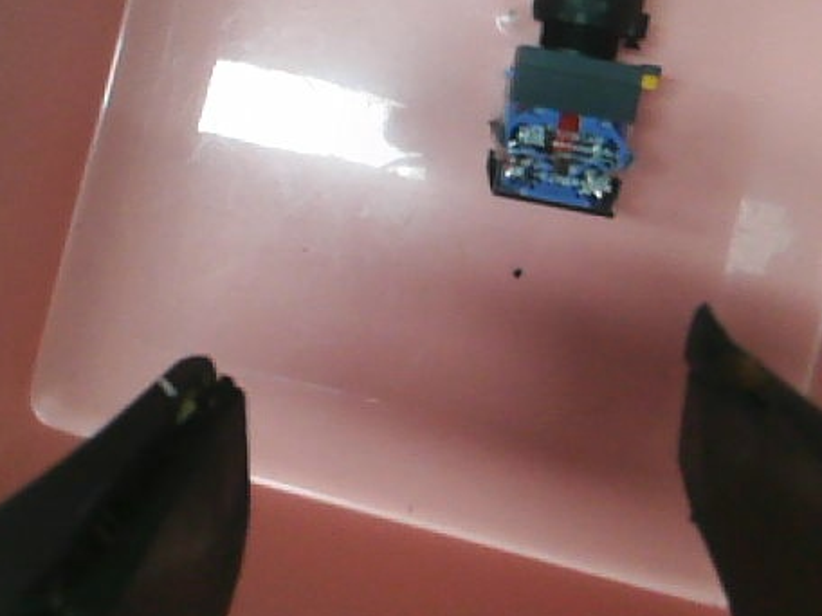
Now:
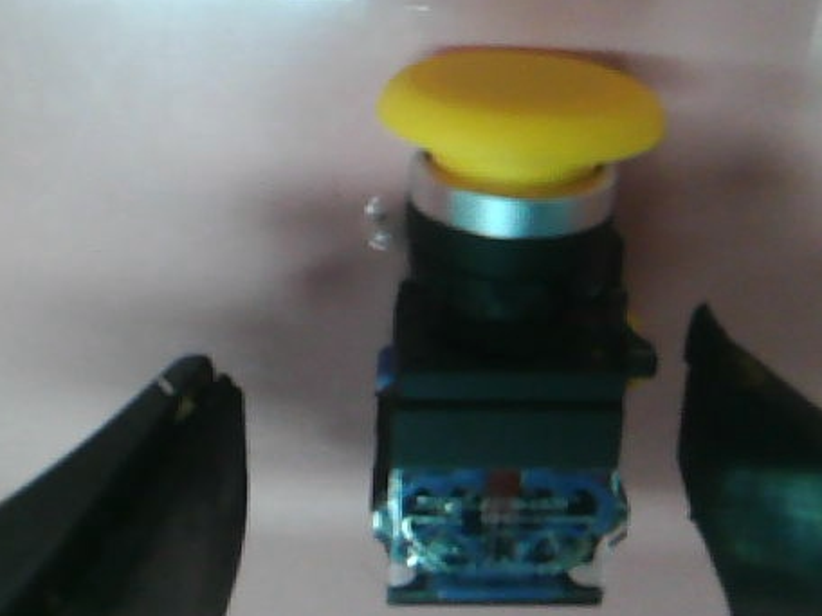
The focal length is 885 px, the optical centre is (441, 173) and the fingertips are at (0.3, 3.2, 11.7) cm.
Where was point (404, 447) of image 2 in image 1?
[519, 91]
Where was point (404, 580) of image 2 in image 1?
[504, 179]
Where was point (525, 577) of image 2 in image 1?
[572, 190]
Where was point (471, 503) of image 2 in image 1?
[549, 133]
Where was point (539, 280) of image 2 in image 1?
out of view
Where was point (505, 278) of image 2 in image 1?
out of view
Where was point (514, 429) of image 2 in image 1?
[581, 88]
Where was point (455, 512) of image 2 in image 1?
[540, 138]
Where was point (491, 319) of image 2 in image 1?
[576, 23]
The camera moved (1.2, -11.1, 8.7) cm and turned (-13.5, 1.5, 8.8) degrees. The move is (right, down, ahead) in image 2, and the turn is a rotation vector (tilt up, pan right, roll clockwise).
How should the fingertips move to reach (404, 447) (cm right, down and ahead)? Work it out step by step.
Same point in image 1: (519, 91)
Lens distortion: small
Corrected for the turn = (519, 91) rotated by (13.5, -1.5, -8.8) degrees = (468, -137)
Parallax in y = -137 - 447 = -584 px
Pixels from centre = -137 - 173 = -310 px
Depth = (focal length * move down - pixels from centre * move ahead) / parallax = (885 * (-11.1) - (-310) * 8.7) / (-584) = (-9823.5 - (-2697)) / (-584) = -7126.5 / (-584) = 12.2 cm
Right of the camera = (x - centre x) * depth / focal length = (404 - 441) * 12.2 / 885 = -0.5 cm
Down from the camera = (y - centre y) * depth / focal length = (447 - 173) * 12.2 / 885 = 3.8 cm
Offset = (right, down, depth) - fingertips = (-0.5, 3.8, 12.2) - (0.3, 3.2, 11.7) = (-0.8, 0.6, 0.5) cm
Between the fingers? yes
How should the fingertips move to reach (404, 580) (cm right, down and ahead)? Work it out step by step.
Same point in image 1: (504, 179)
Lens distortion: small
Corrected for the turn = (504, 179) rotated by (13.5, -1.5, -8.8) degrees = (466, -40)
Parallax in y = -40 - 580 = -620 px
Pixels from centre = -40 - 173 = -213 px
Depth = (focal length * move down - pixels from centre * move ahead) / parallax = (885 * (-11.1) - (-213) * 8.7) / (-620) = (-9823.5 - (-1853.1)) / (-620) = -7970.4 / (-620) = 12.9 cm
Right of the camera = (x - centre x) * depth / focal length = (404 - 441) * 12.9 / 885 = -0.5 cm
Down from the camera = (y - centre y) * depth / focal length = (580 - 173) * 12.9 / 885 = 5.9 cm
Offset = (right, down, depth) - fingertips = (-0.5, 5.9, 12.9) - (0.3, 3.2, 11.7) = (-0.8, 2.7, 1.2) cm
Between the fingers? no
